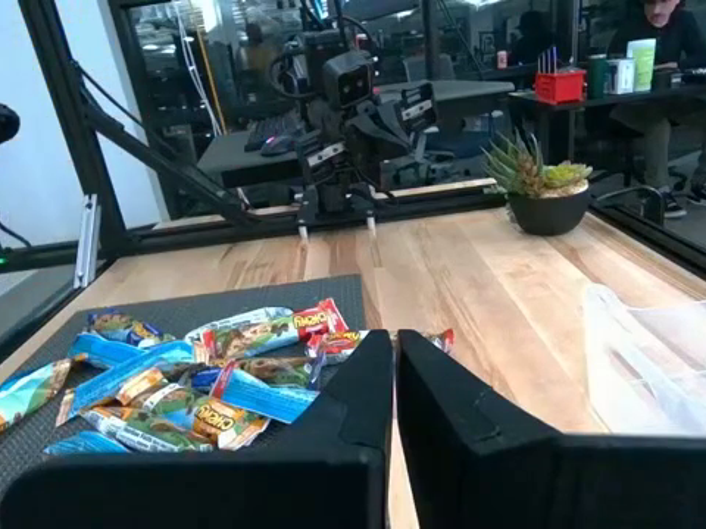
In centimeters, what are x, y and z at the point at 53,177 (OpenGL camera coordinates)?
(-206.8, 60.4, -323.2)

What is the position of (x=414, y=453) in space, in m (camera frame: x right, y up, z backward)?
(0.011, -0.033, -0.083)

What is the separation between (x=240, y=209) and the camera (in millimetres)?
763

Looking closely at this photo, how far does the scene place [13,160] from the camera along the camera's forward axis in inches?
117.96

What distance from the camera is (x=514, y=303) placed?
18.62 inches

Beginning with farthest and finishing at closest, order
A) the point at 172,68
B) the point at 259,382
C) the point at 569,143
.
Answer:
the point at 172,68, the point at 569,143, the point at 259,382

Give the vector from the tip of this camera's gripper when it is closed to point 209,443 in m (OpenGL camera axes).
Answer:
(-0.111, -0.108, -0.224)

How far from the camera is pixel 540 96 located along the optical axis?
235.7 cm

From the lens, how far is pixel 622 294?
1.522ft

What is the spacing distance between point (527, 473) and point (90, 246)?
0.77 metres

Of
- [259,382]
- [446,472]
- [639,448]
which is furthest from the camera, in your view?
[259,382]

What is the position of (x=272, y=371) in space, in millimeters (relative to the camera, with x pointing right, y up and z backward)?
(-66, -88, -390)

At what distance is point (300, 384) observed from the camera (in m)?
0.38

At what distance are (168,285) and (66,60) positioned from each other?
1.150 ft

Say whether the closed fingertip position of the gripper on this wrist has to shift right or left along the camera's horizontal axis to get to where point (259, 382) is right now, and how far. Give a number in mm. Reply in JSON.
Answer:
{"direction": "left", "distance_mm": 82}

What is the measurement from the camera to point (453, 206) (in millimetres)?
757

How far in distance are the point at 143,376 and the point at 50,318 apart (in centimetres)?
28.6

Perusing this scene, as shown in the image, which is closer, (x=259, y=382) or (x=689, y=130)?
(x=259, y=382)

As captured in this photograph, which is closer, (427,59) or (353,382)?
(353,382)

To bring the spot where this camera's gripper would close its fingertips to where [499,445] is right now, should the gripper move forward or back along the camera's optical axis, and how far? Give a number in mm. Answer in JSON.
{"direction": "back", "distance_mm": 53}

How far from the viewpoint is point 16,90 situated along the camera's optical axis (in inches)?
117.94

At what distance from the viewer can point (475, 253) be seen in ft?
1.96

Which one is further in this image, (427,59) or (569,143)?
(569,143)

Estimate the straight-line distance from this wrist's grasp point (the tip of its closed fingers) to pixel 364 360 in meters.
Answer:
0.02

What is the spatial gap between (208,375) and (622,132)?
3386mm

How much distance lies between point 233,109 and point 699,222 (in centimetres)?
316.1

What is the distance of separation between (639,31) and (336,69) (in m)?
2.69
